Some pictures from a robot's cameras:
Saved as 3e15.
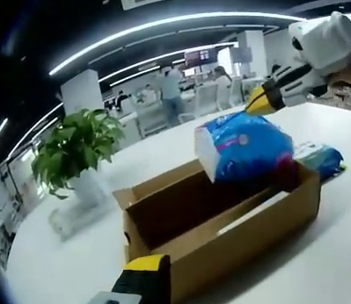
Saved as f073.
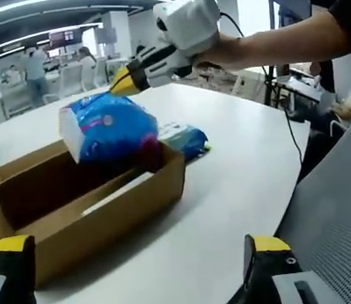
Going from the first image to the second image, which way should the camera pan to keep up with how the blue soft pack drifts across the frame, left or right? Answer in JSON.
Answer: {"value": "left"}
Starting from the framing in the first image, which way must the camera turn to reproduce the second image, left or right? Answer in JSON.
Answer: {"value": "right"}
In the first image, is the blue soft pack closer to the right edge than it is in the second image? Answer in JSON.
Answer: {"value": "yes"}
